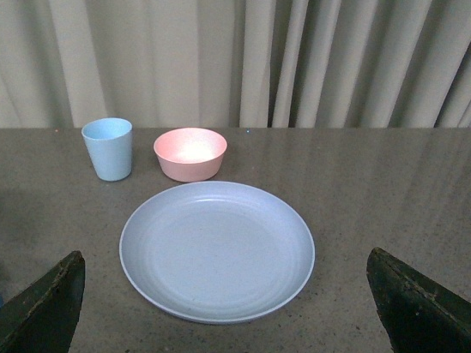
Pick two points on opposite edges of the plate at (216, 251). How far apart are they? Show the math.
Real span ~ 22.0 cm
Edge pixels: (119, 252), (314, 252)
Span in pixels = 314 - 119 = 195 px
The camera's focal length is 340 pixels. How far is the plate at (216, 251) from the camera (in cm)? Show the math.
Distance from the camera = focal length * real span / span in pixels = 340 * 22.0 / 195 = 38.4 cm
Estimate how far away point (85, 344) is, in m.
0.323
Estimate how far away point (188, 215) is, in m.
0.471
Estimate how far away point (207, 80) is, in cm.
68.0
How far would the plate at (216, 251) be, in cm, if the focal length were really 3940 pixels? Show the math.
Distance from the camera = focal length * real span / span in pixels = 3940 * 22.0 / 195 = 444.5 cm
